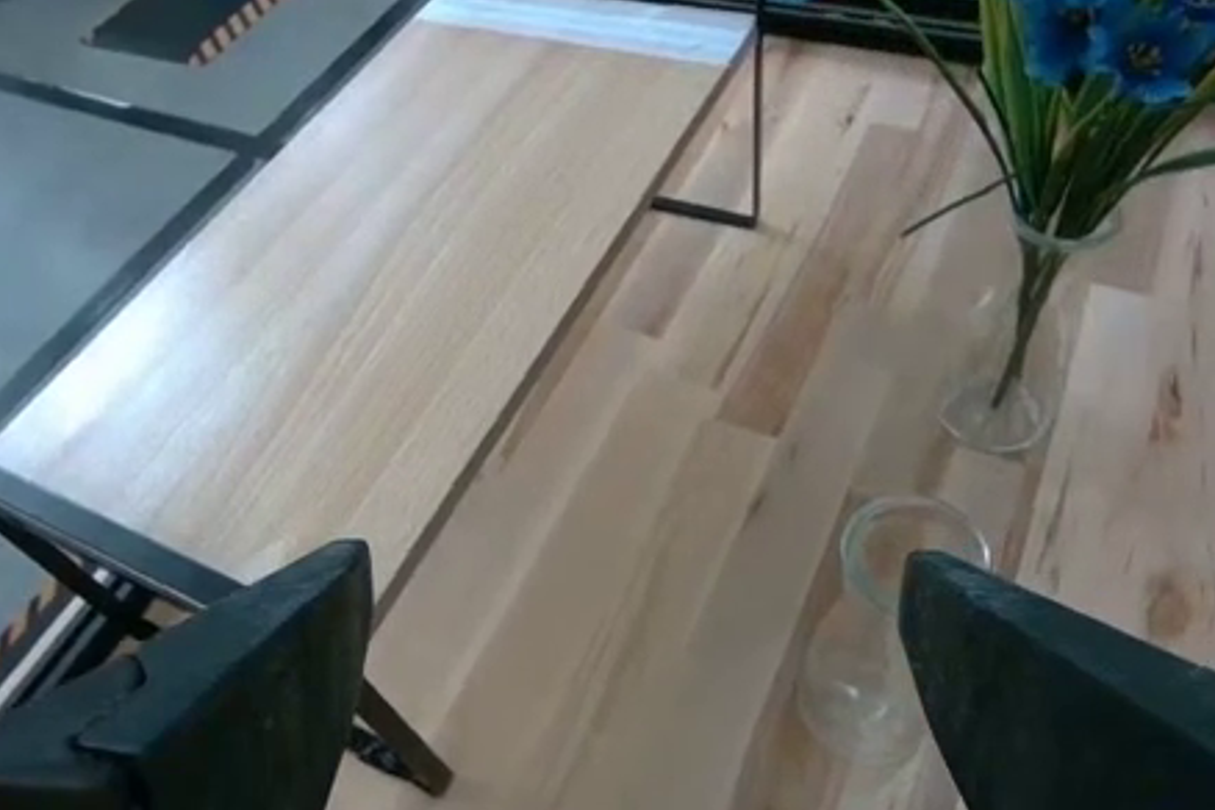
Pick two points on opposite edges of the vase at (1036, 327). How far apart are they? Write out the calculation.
Physical size ≈ 5.6 cm
Opposite edges: (976, 307), (1073, 340)
Size in pixels = √((1073 − 976)² + (340 − 307)²) = 102 px
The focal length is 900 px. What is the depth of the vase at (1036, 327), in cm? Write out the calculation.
Distance from the camera = focal length × physical size / size in pixels = 900 × 5.6 / 102 = 49.4 cm
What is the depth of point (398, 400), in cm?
35.2
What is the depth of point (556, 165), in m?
0.426
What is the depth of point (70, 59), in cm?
257.7
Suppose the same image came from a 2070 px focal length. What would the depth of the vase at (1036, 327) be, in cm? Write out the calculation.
Distance from the camera = focal length × physical size / size in pixels = 2070 × 5.6 / 102 = 113.6 cm
